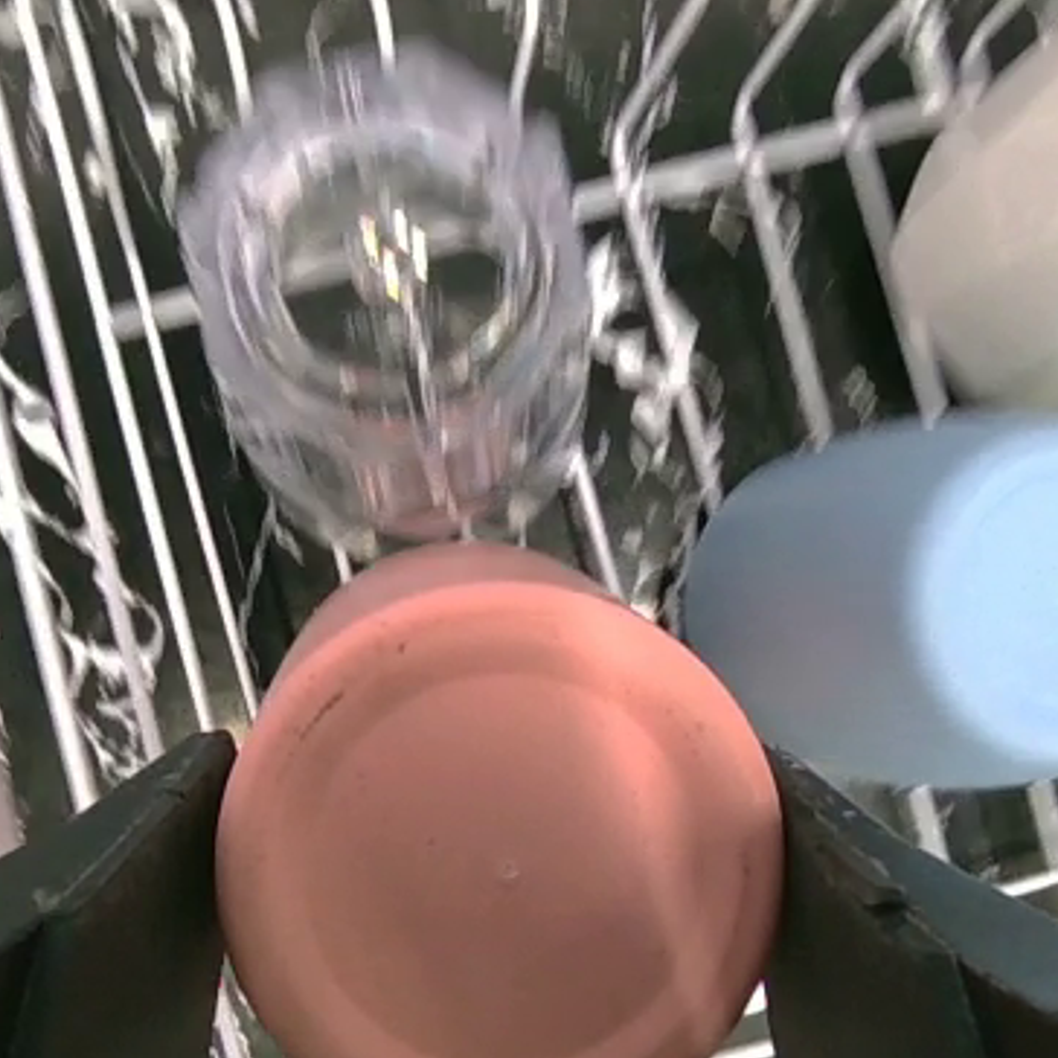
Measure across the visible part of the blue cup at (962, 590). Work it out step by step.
True size: about 6.0 cm
Edges: (962, 414), (962, 786)
Size in pixels = 786 - 414 = 372 px
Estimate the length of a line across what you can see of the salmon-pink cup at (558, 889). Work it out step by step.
True size: about 5.6 cm
Edges: (251, 736), (751, 985)
Size in pixels = sqrt((751 - 251)^2 + (985 - 736)^2) = 559 px
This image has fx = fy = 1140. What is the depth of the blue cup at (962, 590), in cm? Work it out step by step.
Depth = focal length * true size / size in pixels = 1140 * 6.0 / 372 = 18.4 cm
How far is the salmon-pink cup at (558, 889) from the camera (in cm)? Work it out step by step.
Depth = focal length * true size / size in pixels = 1140 * 5.6 / 559 = 11.4 cm
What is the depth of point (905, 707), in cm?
17.7
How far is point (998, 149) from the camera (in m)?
0.23
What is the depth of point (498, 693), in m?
0.11
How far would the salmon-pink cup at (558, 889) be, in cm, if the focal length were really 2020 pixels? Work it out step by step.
Depth = focal length * true size / size in pixels = 2020 * 5.6 / 559 = 20.2 cm
